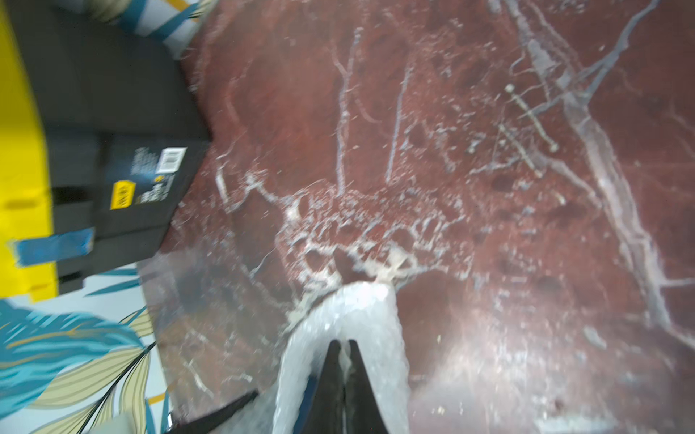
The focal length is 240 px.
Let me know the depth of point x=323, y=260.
21.4 cm

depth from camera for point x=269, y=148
23.0 cm

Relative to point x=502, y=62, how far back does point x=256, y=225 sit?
14.3 cm

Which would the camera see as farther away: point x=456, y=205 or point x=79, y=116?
point x=79, y=116

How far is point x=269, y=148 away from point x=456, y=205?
16.9 cm

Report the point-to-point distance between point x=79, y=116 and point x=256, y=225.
15.8 cm

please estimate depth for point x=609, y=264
11.0 cm

